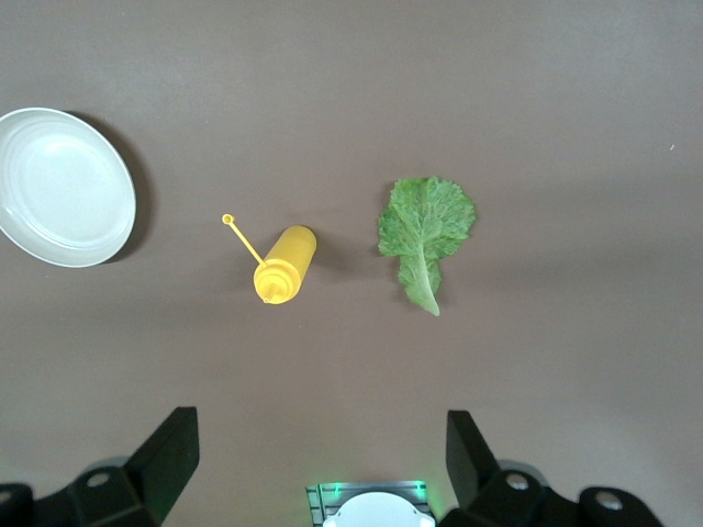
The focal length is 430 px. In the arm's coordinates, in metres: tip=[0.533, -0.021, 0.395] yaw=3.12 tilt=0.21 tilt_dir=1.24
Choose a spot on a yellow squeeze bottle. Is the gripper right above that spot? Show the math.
Yellow squeeze bottle: at (279, 275)
Where the gripper would land: (361, 216)
Error right in the image ≈ -0.074 m
Error up in the image ≈ -0.028 m
Image right, in the arm's axes = (cos(yaw), sin(yaw)) = (cos(3.12), sin(3.12)) = (-1.000, 0.022)
Image up, in the arm's axes = (-sin(yaw), cos(yaw)) = (-0.022, -1.000)
Move = error right * image right + error up * image up = -0.074 * (-1.000, 0.022) + (-0.028) * (-0.022, -1.000) = (0.075, 0.026) m
Goal = tip + move = (0.533, -0.021) + (0.075, 0.026) = (0.608, 0.005) m
Distance to move = sqrt(0.075^2 + 0.026^2) = 0.079 m
Lined up (within 0.02 m)? 0.079 >= 0.02, so no
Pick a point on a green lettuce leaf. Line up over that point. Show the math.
Green lettuce leaf: at (425, 222)
Where the gripper would land: (361, 216)
Error right in the image ≈ 0.079 m
Error up in the image ≈ -0.004 m
Image right, in the arm's axes = (cos(yaw), sin(yaw)) = (cos(3.12), sin(3.12)) = (-1.000, 0.022)
Image up, in the arm's axes = (-sin(yaw), cos(yaw)) = (-0.022, -1.000)
Move = error right * image right + error up * image up = 0.079 * (-1.000, 0.022) + (-0.004) * (-0.022, -1.000) = (-0.079, 0.006) m
Goal = tip + move = (0.533, -0.021) + (-0.079, 0.006) = (0.454, -0.015) m
Distance to move = sqrt((-0.079)^2 + 0.006^2) = 0.079 m
Lined up to begin with (within 0.02 m)? 0.079 >= 0.02, so no
